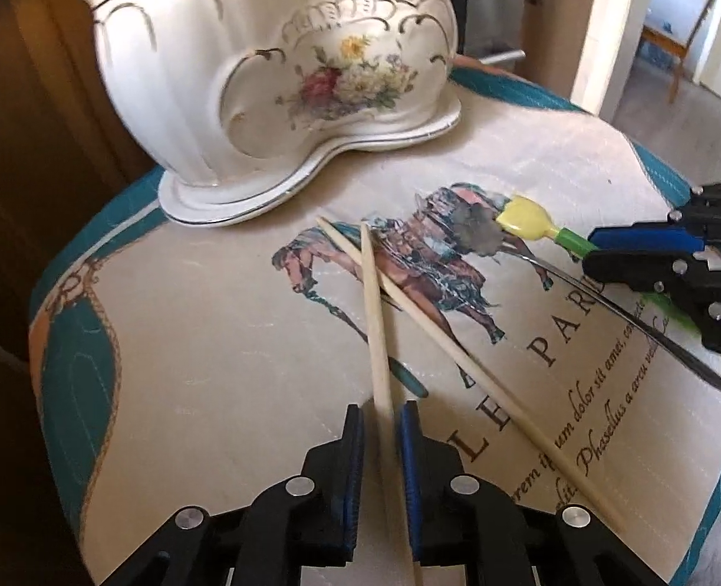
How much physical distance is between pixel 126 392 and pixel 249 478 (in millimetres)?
75

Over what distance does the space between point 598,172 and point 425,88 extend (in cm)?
12.6

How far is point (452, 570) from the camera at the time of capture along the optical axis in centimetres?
9.2

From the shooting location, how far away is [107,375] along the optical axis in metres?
0.14

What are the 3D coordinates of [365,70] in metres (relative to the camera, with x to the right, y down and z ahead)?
(0.001, -0.101, 0.143)

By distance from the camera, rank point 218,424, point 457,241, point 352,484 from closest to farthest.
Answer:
point 352,484, point 218,424, point 457,241

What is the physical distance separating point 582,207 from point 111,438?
26.7cm

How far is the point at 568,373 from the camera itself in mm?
126

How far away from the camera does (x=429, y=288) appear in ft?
0.51

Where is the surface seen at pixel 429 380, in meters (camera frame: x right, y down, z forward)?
(0.026, 0.033, 0.132)

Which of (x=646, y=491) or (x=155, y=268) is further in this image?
(x=155, y=268)

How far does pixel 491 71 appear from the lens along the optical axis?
274 millimetres

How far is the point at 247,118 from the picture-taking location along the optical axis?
129mm

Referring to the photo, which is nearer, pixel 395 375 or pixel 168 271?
pixel 395 375

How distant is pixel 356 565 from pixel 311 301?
107 mm

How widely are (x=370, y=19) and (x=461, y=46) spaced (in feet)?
1.86

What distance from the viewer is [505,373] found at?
130mm

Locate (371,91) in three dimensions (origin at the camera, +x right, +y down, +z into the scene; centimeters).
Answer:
(0.4, -9.7, 15.4)

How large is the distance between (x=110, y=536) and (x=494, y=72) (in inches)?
16.46

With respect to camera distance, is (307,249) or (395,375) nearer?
(395,375)

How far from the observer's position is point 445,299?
0.494 feet

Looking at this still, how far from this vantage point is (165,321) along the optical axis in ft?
0.51

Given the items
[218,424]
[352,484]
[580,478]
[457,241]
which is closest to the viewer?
[352,484]
